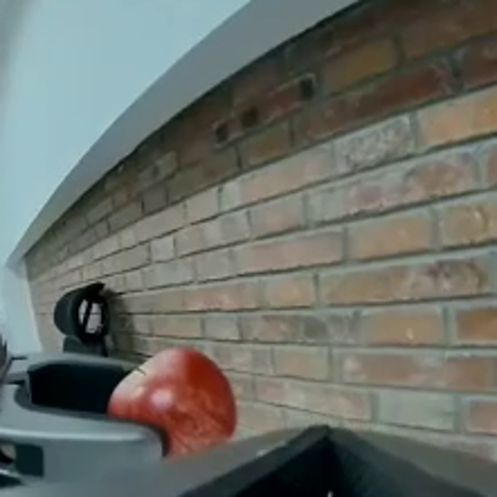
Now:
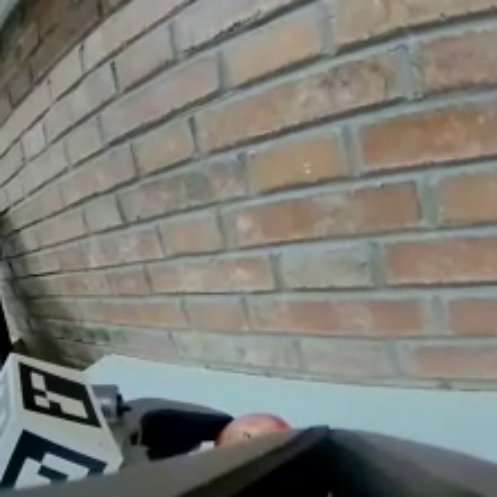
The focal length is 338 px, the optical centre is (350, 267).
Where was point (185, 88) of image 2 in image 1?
[313, 251]
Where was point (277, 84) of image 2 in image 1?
[392, 266]
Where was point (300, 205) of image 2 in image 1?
[400, 360]
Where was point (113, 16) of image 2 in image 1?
[251, 173]
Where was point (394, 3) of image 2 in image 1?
[491, 218]
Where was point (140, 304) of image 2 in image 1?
[243, 406]
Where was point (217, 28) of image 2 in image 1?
[344, 210]
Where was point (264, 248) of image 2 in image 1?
[365, 387]
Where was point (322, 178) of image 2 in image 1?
[421, 343]
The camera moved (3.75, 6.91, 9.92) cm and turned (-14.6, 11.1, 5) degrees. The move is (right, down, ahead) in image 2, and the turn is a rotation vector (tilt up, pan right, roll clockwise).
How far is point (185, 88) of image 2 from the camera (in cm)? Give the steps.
In image 1: (313, 251)
Lens distortion: too large to triangulate
Depth by eye ≈ 33.0 cm
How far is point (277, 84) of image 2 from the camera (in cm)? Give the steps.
In image 1: (392, 266)
Lens distortion: too large to triangulate
Depth by eye ≈ 29.8 cm
